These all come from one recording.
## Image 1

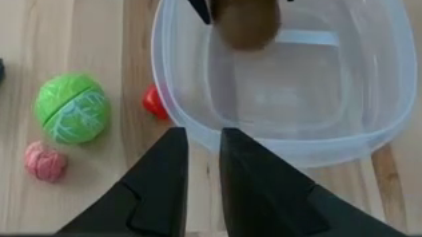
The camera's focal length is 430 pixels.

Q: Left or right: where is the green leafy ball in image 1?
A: left
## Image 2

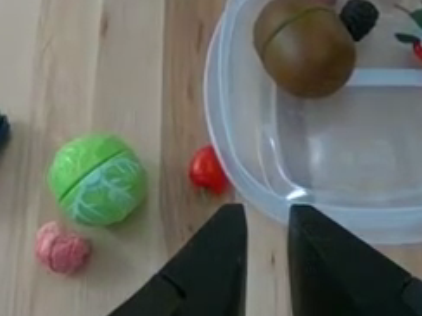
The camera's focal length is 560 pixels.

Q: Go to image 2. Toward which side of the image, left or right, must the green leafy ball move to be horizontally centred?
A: right
